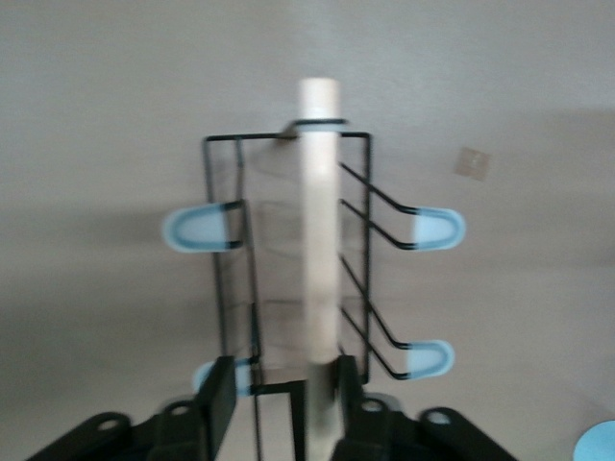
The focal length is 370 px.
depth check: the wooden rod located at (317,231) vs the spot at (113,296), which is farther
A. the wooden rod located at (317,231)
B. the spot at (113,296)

B

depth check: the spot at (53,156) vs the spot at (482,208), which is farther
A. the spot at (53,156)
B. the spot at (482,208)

B

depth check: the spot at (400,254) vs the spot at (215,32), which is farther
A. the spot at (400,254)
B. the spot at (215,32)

A

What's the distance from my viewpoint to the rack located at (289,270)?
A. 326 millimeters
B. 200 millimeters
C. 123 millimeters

A

